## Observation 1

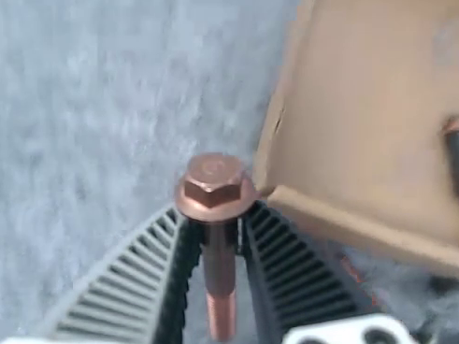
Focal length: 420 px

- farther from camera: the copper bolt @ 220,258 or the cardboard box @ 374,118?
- It would be the cardboard box.
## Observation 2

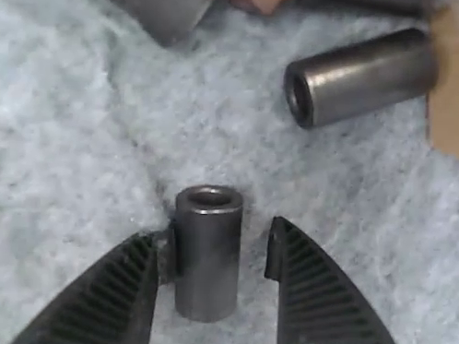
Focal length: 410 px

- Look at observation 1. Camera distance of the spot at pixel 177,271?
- Somewhere near 102 millimeters.
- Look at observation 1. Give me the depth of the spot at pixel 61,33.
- Roughly 162 millimeters.
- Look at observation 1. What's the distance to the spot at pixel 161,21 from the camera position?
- 168 millimeters, roughly.
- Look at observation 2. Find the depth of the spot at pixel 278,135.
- I'd say 123 millimeters.
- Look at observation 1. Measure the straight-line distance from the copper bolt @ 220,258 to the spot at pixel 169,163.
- Straight line: 50 millimeters.
